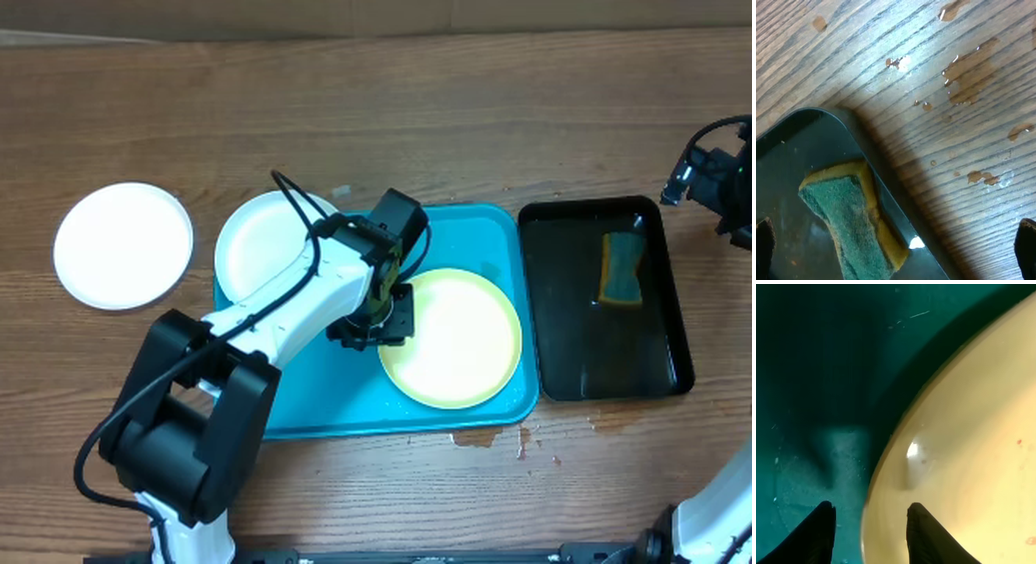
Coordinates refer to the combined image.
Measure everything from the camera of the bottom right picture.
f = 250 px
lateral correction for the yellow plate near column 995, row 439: 5.1 centimeters to the right
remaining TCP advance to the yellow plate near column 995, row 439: 1.8 centimeters
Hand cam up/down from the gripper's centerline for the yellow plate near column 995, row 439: up
